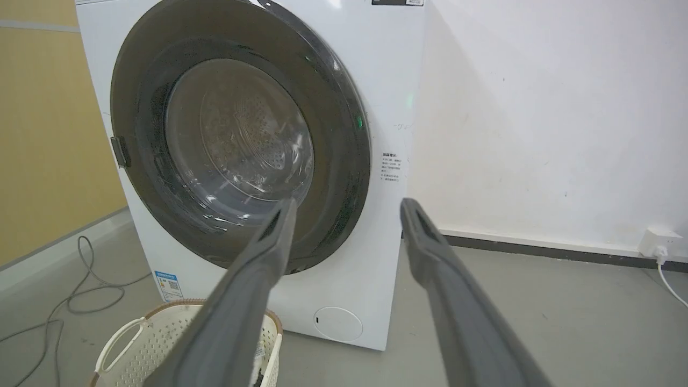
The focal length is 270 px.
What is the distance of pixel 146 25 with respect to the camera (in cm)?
37.8

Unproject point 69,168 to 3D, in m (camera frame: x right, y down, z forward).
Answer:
(-0.982, -0.089, 0.898)

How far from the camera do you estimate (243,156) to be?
53.2 centimetres

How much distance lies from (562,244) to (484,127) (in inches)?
21.30

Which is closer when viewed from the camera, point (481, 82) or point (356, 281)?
point (356, 281)

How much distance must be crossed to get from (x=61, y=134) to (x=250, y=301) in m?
1.257

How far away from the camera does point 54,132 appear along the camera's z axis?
83.7 cm

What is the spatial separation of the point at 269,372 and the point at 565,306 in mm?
857

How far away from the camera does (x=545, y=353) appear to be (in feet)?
2.050

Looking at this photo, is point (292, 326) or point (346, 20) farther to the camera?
point (292, 326)

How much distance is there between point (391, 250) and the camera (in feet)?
1.599

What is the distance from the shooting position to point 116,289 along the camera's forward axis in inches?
31.57

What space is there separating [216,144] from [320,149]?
0.251 metres

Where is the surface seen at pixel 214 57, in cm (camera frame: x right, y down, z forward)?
(-20.0, -21.2, 40.3)

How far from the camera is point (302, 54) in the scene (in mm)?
343

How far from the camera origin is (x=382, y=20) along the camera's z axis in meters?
0.345

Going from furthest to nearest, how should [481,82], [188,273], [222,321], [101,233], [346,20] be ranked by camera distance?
[101,233] → [481,82] → [188,273] → [346,20] → [222,321]

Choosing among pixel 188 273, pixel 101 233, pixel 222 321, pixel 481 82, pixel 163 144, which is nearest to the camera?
pixel 222 321

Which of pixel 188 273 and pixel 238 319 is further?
pixel 188 273

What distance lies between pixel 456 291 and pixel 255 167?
51.6cm

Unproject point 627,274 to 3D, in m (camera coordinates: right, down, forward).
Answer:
(1.012, 0.290, 0.870)

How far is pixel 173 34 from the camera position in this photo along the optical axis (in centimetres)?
38.0

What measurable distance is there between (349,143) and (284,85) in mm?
129
